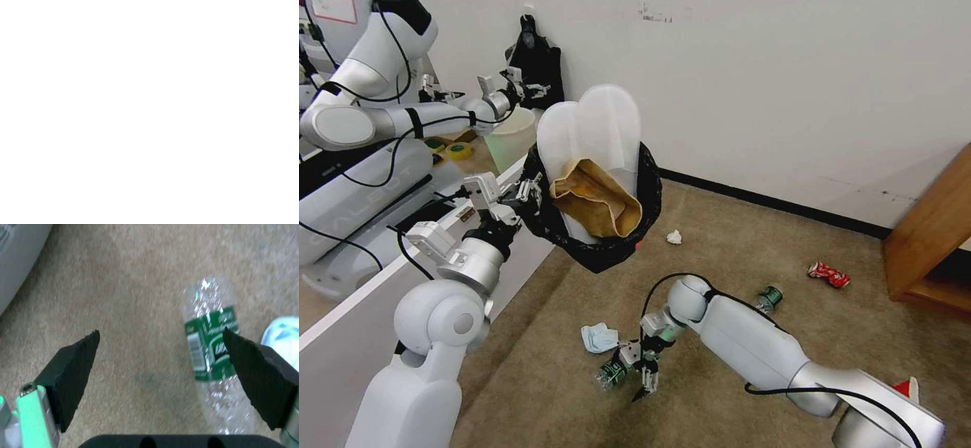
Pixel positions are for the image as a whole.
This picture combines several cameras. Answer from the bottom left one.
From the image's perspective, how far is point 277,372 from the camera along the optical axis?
0.076m

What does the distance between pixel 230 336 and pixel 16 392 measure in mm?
290

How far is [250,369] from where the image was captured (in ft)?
0.311

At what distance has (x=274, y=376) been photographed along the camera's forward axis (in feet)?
0.255

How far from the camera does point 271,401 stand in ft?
0.260

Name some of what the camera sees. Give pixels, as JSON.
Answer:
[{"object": "clear bottle", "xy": [211, 354]}]

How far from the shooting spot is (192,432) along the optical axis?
0.207 meters

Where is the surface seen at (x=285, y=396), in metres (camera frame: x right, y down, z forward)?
(0.065, 0.022, 0.072)

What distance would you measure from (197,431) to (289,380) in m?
0.160

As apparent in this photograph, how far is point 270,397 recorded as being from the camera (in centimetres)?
8.0

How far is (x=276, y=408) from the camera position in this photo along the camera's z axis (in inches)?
3.00

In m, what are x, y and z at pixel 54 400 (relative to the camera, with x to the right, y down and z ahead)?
(-0.046, 0.024, 0.072)

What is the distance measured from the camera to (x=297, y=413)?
68 millimetres
